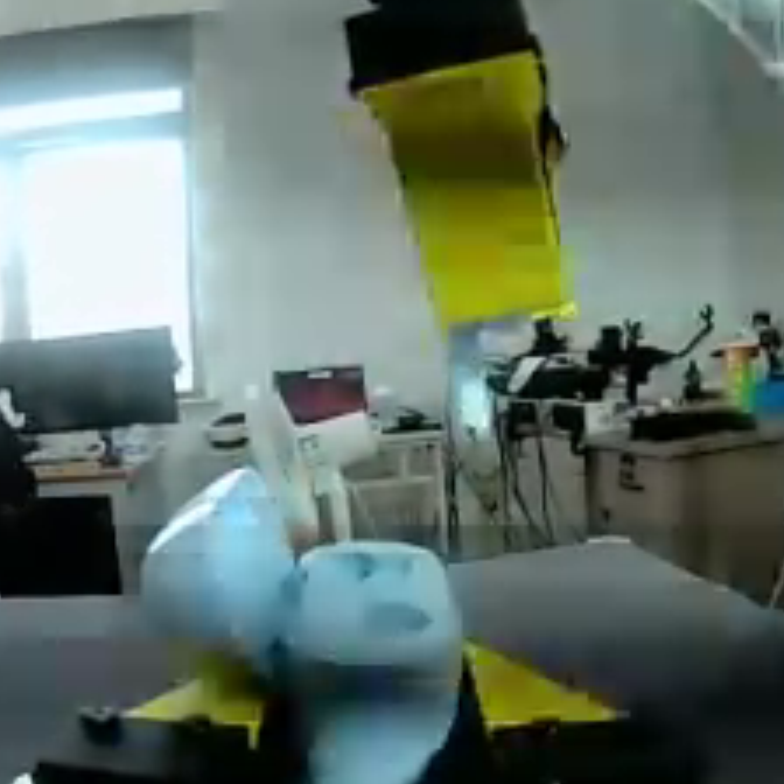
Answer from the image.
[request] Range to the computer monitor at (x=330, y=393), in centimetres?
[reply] 241.7 centimeters
